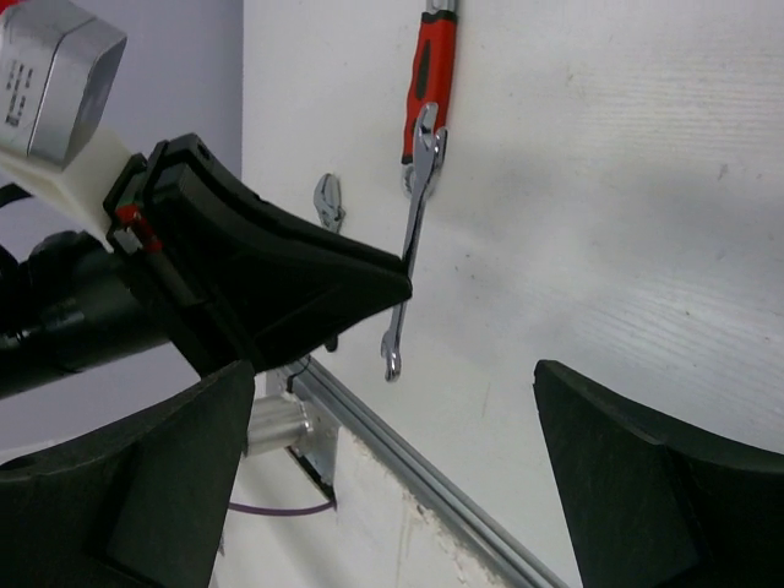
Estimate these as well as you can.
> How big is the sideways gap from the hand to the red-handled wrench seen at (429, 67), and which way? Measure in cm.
Right 3 centimeters.
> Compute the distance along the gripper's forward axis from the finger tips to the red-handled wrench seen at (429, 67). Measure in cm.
Approx. 27 centimeters.
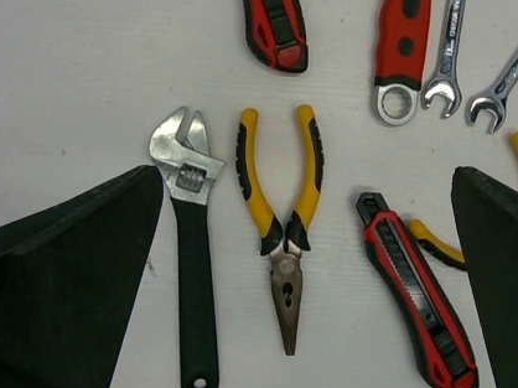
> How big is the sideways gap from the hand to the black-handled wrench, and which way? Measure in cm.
Left 8 centimeters.
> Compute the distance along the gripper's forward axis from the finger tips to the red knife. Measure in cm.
Approx. 3 centimeters.
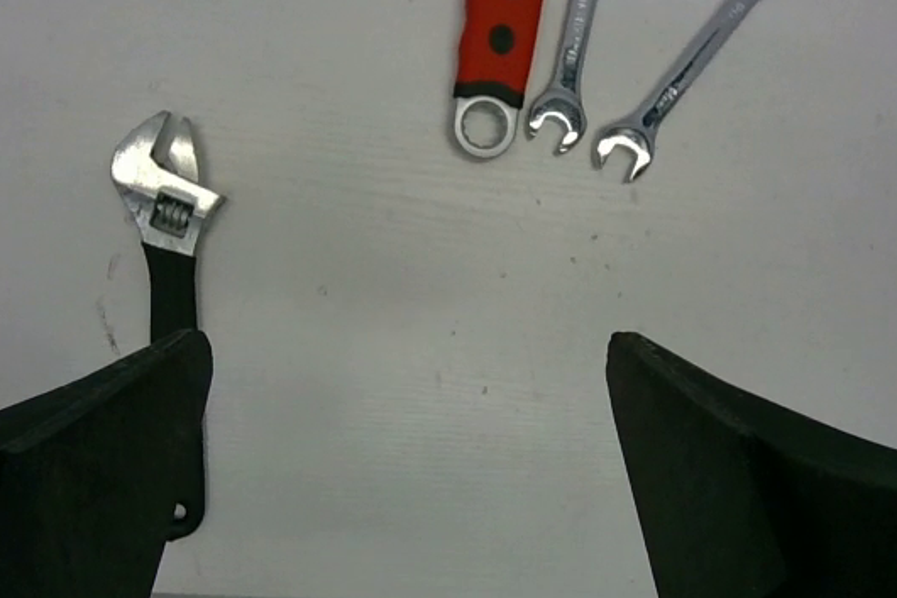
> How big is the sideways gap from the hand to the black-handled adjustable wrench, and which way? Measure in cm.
Left 11 centimeters.
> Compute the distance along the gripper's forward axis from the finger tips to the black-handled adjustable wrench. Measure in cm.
Approx. 12 centimeters.
